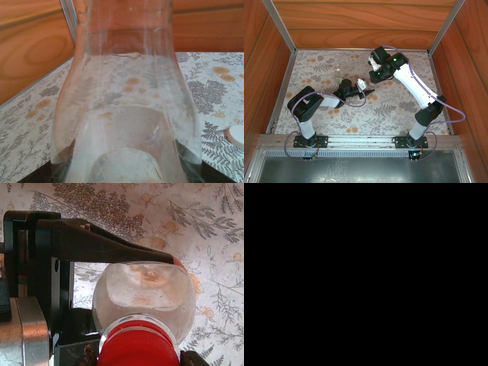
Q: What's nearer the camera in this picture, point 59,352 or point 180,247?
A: point 59,352
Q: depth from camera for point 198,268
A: about 31.8cm
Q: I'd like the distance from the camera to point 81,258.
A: about 15.3cm
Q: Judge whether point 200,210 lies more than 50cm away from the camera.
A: no
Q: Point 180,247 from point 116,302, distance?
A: about 19.4cm
